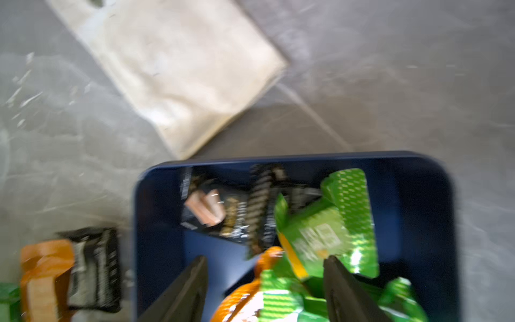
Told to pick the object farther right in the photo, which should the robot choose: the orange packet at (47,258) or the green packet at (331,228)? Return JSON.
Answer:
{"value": "the green packet"}
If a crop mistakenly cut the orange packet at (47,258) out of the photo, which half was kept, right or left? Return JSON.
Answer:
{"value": "right"}
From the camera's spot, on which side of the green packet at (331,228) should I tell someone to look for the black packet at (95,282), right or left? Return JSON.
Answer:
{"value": "left"}
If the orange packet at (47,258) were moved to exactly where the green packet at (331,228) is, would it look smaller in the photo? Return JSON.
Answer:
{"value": "no"}
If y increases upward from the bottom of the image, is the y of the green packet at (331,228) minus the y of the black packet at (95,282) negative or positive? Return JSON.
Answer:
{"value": "positive"}
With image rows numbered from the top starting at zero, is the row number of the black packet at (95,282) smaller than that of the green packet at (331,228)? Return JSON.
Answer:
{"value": "no"}
